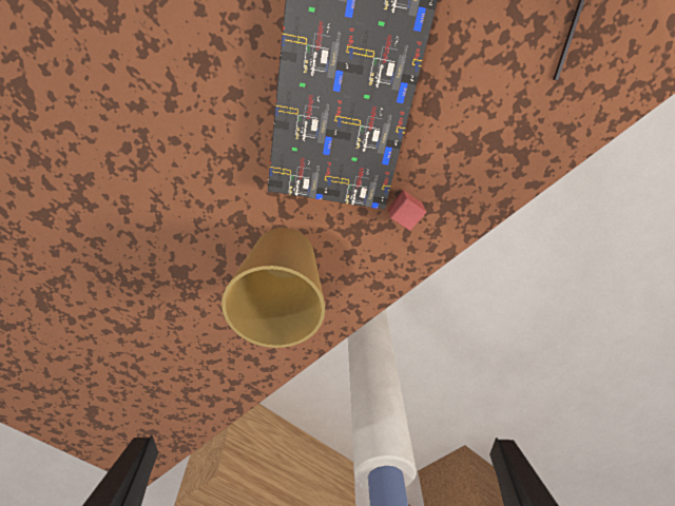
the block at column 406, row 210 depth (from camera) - 38.2 centimetres
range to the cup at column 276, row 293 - 42.1 centimetres
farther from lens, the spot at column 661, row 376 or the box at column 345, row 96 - the spot at column 661, row 376
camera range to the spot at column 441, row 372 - 183.3 centimetres
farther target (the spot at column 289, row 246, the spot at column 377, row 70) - the spot at column 289, row 246
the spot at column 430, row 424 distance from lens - 200.9 centimetres
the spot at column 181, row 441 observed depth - 58.3 centimetres
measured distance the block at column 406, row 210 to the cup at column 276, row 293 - 15.5 centimetres
